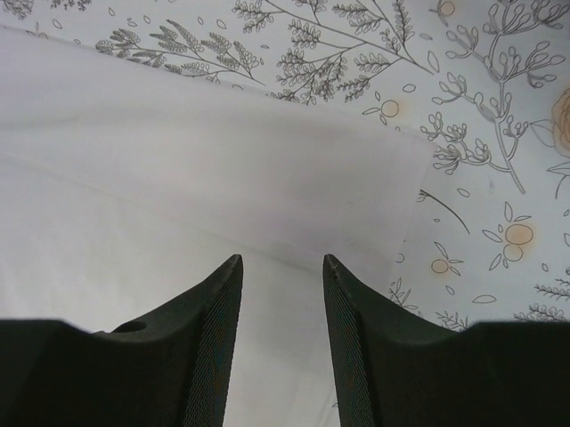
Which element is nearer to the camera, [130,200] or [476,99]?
[476,99]

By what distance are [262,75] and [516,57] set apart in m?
0.13

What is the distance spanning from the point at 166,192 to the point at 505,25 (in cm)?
20.5

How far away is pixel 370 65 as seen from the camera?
185mm

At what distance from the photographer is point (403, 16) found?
0.18m

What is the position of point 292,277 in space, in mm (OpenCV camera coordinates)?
(4, 36, 209)

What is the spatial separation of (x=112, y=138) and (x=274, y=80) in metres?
0.11

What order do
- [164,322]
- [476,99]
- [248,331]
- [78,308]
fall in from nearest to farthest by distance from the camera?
[164,322] → [476,99] → [248,331] → [78,308]

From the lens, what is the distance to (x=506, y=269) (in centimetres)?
18.4

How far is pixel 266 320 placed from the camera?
0.22 meters

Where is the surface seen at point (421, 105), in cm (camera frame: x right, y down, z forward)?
(7.1, -5.9, 18.2)

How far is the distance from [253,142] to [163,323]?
0.14 m

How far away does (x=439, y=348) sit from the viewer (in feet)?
0.14

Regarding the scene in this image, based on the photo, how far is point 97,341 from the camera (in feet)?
0.14

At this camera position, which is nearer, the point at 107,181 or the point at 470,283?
the point at 470,283

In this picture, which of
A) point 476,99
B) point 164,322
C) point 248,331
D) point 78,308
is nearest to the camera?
point 164,322

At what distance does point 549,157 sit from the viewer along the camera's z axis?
0.566 feet

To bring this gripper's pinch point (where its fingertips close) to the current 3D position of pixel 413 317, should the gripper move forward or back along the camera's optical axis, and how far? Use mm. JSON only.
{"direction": "back", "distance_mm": 66}

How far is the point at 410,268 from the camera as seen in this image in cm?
19.4

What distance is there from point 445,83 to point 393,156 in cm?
4.4

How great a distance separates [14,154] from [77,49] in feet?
0.28

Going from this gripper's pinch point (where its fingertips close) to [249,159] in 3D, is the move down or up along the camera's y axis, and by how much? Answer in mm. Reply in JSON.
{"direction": "up", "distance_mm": 53}

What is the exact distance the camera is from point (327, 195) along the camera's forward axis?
0.650 ft

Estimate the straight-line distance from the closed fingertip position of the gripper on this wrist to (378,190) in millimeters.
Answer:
76

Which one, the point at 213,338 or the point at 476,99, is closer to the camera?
the point at 213,338

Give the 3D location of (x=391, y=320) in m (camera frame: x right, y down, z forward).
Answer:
(0.024, 0.024, 0.080)

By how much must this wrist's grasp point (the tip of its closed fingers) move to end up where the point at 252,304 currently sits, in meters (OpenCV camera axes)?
(-0.019, 0.035, 0.067)
